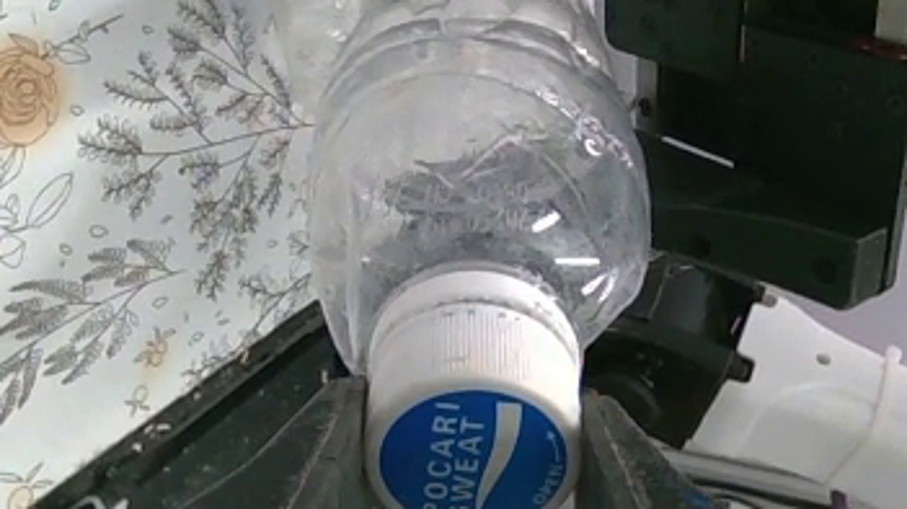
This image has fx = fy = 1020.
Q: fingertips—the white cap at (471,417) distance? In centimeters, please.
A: ~1.8 centimetres.
